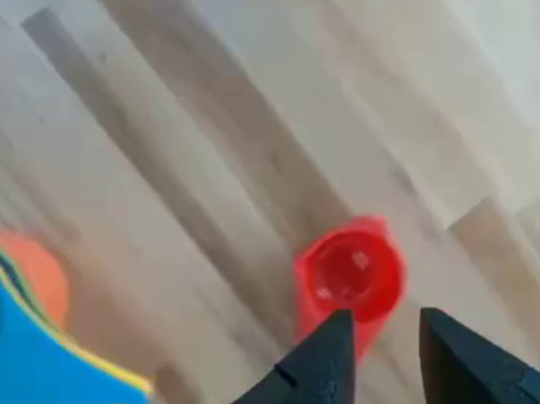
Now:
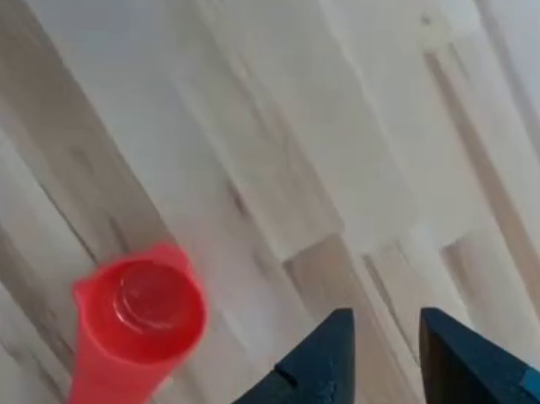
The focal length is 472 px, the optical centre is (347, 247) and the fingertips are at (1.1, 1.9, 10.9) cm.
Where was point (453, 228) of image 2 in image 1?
out of view
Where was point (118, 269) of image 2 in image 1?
[328, 242]
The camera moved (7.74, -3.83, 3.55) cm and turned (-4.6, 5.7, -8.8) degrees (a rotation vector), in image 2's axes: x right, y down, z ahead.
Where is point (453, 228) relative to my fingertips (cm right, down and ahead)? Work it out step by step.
Same point in image 1: out of view, so can't triangulate
Depth: about 30.3 cm
Right of the camera = (x - centre x) * depth / focal length = (453 - 347) * 30.3 / 472 = 6.8 cm
Down from the camera = (y - centre y) * depth / focal length = (228 - 247) * 30.3 / 472 = -1.2 cm
From the fingertips = (right, down, depth) - fingertips = (6.8, -1.2, 30.3) - (1.1, 1.9, 10.9) = (5.7, -3.1, 19.4) cm
If I closed now, would that point be between the fingertips? no
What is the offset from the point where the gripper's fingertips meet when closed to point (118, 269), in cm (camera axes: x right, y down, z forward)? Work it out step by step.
Same point in image 1: (328, 242)
Lens distortion: small
Corrected for the turn = (328, 242) rotated by (4.6, -5.7, 8.8) degrees = (285, 197)
Parallax in x = 285 - 118 = 167 px
Pixels from centre = 285 - 347 = -62 px
Depth = (focal length * move right - pixels from centre * move ahead) / parallax = (472 * 7.74 - (-62) * 3.55) / 167 = (3653.28 - (-220.1)) / 167 = 3873.38 / 167 = 23.2 cm
Right of the camera = (x - centre x) * depth / focal length = (118 - 347) * 23.2 / 472 = -11.3 cm
Down from the camera = (y - centre y) * depth / focal length = (269 - 247) * 23.2 / 472 = 1.1 cm
From the fingertips = (right, down, depth) - fingertips = (-11.3, 1.1, 23.2) - (1.1, 1.9, 10.9) = (-12.4, -0.8, 12.3) cm
If I closed now, would that point be between the fingertips? no
